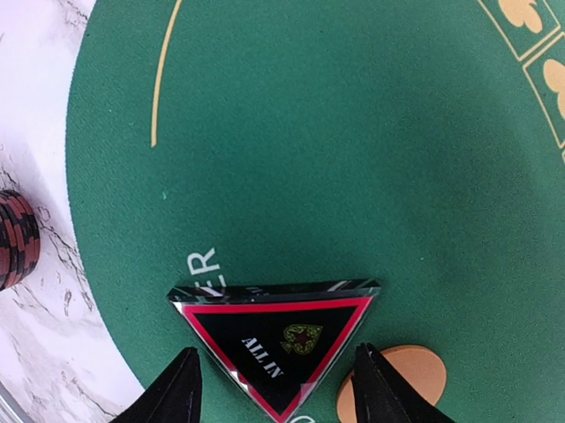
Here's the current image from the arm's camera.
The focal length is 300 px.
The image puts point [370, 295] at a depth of 9 cm.
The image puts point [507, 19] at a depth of 9 cm.
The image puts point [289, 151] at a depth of 10 cm.
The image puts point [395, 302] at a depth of 10 cm.
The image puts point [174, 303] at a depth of 9 cm.
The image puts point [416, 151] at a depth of 10 cm.
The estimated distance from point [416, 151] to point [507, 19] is 9 cm.
